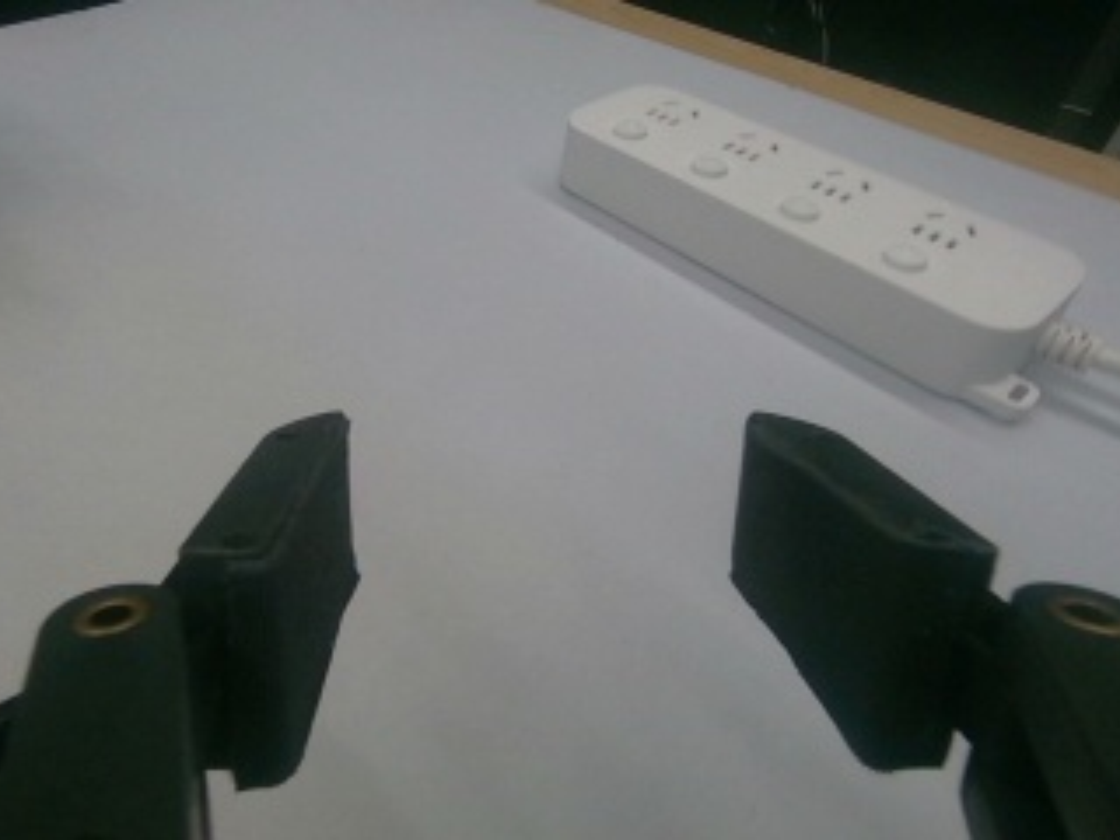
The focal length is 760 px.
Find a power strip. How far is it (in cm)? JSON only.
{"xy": [929, 285], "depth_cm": 24.9}
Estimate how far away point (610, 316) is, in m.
0.286
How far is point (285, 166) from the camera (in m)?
0.365
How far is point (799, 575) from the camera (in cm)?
8.8
